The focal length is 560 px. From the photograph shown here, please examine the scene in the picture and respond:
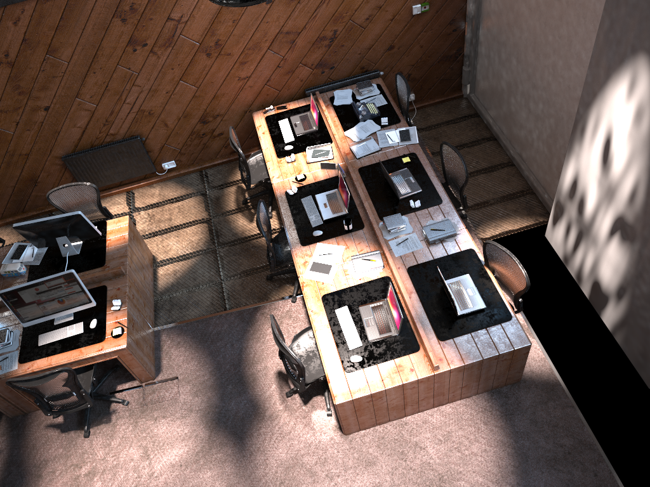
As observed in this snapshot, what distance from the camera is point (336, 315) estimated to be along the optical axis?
5172mm

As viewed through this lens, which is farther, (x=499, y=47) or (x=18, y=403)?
(x=499, y=47)

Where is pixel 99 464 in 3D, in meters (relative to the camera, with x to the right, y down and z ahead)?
(-2.15, 2.11, 5.37)

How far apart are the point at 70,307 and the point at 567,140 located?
5244 millimetres

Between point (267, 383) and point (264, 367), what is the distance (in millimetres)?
181

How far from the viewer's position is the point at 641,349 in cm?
492

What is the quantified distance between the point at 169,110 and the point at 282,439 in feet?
13.9

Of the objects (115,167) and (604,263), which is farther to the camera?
(115,167)

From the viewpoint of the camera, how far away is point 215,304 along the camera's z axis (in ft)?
20.8

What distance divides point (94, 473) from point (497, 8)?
6.50m

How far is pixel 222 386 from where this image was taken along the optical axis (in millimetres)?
5707

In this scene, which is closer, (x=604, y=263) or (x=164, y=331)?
(x=604, y=263)

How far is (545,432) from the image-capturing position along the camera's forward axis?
196 inches

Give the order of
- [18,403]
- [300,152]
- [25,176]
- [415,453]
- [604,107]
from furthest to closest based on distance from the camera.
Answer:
[25,176] > [300,152] > [18,403] > [415,453] > [604,107]

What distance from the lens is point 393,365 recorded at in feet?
15.7

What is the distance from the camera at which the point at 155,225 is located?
23.9ft

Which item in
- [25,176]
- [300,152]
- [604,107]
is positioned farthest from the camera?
[25,176]

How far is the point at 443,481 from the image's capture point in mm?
4852

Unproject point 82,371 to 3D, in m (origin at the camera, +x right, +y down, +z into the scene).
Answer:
(-2.37, 1.26, 5.51)

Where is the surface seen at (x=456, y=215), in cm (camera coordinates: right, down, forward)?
(134, -28, 571)

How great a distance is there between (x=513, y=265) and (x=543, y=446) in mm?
1602

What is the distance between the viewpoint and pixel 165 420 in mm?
5556

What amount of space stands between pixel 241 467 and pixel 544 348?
10.2 ft
